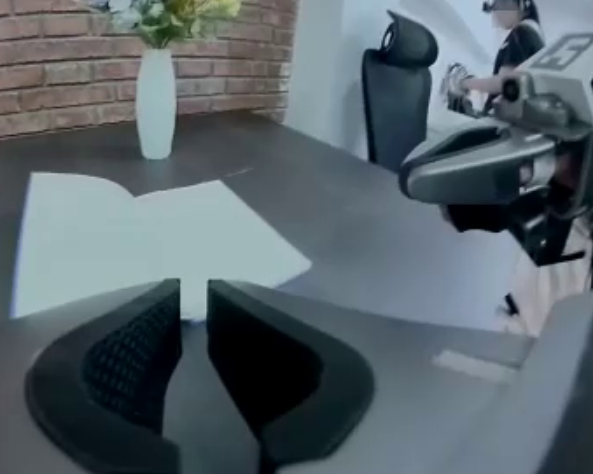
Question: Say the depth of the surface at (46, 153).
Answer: 346 mm

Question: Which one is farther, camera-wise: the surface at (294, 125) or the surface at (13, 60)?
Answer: the surface at (294, 125)

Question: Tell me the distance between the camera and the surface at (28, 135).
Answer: 374 mm

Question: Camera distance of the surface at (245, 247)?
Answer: 320 mm

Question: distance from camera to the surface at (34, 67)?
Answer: 300 mm

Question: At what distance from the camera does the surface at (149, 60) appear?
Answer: 316 mm

